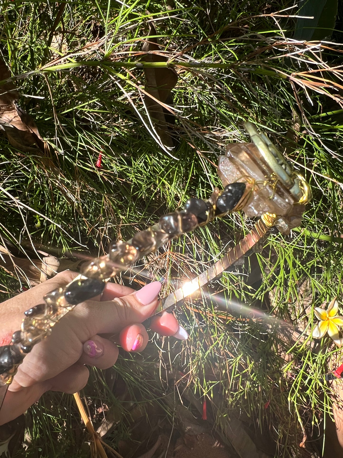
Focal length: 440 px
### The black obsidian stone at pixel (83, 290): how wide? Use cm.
1.4 cm

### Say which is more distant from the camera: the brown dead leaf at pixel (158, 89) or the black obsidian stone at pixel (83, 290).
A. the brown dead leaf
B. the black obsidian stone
A. the brown dead leaf

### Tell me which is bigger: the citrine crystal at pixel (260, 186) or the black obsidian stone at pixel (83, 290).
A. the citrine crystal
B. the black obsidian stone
A. the citrine crystal

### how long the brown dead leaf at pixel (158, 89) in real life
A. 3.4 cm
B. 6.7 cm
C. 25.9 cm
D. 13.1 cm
D. 13.1 cm

